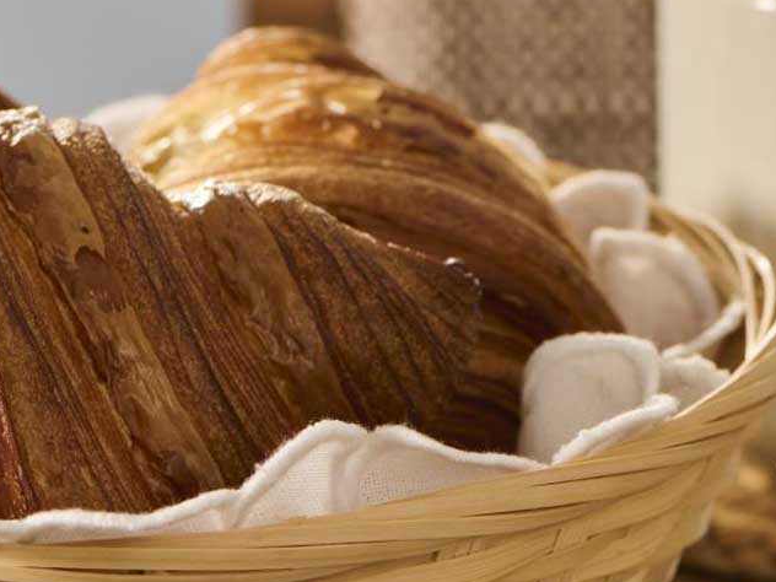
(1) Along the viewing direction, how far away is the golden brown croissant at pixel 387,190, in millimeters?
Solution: 632 mm
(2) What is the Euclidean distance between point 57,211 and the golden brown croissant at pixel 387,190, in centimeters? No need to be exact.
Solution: 8 cm
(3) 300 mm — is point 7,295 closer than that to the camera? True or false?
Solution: false
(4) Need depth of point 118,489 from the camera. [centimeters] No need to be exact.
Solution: 58 cm
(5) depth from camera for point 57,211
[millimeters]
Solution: 589 mm
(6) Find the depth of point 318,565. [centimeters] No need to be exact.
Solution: 56 cm
